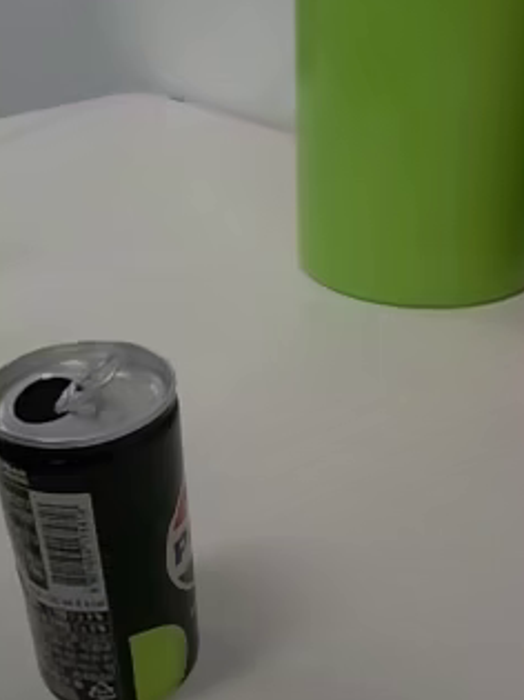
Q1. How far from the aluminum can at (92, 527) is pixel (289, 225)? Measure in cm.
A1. ~43 cm

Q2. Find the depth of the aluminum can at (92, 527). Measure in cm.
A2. ~22 cm

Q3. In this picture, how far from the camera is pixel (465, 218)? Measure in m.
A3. ~0.48 m

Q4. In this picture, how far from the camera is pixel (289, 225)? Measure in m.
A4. ~0.62 m

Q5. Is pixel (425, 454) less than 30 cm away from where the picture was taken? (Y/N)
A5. N

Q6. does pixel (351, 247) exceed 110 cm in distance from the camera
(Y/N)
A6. N

